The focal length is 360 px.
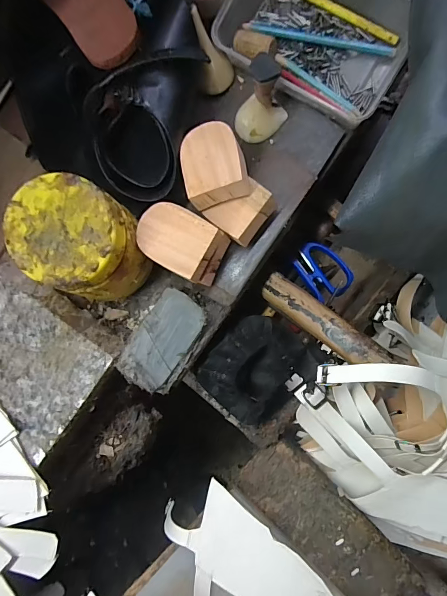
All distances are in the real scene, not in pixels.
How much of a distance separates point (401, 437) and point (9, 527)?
43.8 centimetres

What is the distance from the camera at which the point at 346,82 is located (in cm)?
38.1

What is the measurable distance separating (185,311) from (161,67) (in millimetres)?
213

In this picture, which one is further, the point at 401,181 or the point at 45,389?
the point at 45,389

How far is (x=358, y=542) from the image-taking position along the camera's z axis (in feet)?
1.248

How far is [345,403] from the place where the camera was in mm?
389

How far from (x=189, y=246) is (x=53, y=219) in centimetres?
11.1

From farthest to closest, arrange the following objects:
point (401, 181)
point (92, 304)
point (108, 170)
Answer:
point (92, 304) > point (108, 170) > point (401, 181)

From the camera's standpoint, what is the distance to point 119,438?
0.443m

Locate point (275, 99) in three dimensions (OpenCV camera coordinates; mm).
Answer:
(56, -197, 393)

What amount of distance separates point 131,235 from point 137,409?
0.735 feet

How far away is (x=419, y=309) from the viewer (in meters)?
0.481

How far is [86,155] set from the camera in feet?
1.237

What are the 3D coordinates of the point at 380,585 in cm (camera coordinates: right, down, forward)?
(18.3, 33.7, 36.0)

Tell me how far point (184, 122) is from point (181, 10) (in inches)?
3.27

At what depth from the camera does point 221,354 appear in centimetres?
40.6

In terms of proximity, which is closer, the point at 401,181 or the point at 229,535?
the point at 401,181

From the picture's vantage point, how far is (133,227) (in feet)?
1.143

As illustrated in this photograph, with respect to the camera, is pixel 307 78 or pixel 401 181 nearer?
pixel 401 181

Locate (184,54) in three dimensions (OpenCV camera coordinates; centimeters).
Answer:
(-3.0, -20.5, 34.9)

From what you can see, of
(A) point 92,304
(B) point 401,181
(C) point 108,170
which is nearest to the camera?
(B) point 401,181

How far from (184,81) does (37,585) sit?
1.163m

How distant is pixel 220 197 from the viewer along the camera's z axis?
0.351m
